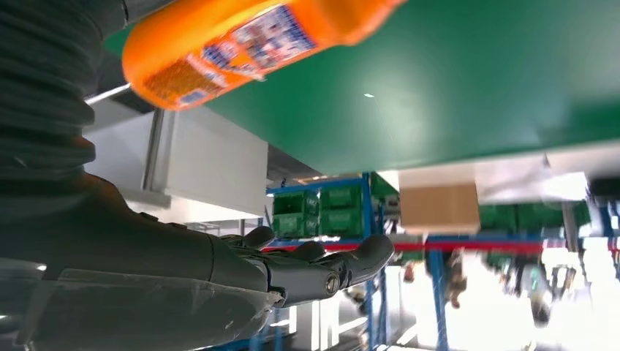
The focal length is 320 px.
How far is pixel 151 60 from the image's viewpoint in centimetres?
26.6

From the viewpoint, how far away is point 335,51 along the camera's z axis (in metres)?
0.339

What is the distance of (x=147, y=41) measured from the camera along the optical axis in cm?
25.8

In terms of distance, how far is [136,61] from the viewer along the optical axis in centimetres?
27.0

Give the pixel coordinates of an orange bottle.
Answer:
(249,44)
